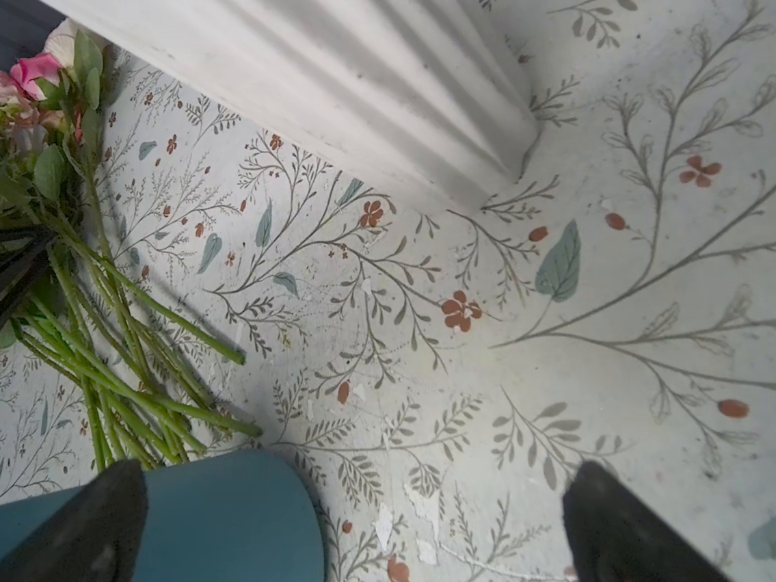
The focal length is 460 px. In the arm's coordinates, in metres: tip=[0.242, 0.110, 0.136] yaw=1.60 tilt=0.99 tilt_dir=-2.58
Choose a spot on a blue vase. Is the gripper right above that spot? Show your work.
Blue vase: at (186, 535)
Where the gripper would land: (537, 440)
Offset right in the image ≈ -0.120 m
Offset up in the image ≈ -0.033 m
Image right, in the arm's axes = (cos(yaw), sin(yaw)) = (cos(1.60), sin(1.60)) = (-0.029, 1.000)
Image up, in the arm's axes = (-sin(yaw), cos(yaw)) = (-1.000, -0.029)
Move = offset right × image right + offset up × image up = -0.120 × (-0.029, 1.000) + (-0.033) × (-1.000, -0.029) = (0.036, -0.119) m
Target = tip + move = (0.242, 0.110) + (0.036, -0.119) = (0.278, -0.009) m
Length of the move = √(0.036² + (-0.119)²) = 0.124 m
Lined up (within 0.02 m)? 0.124 ≥ 0.02, so no
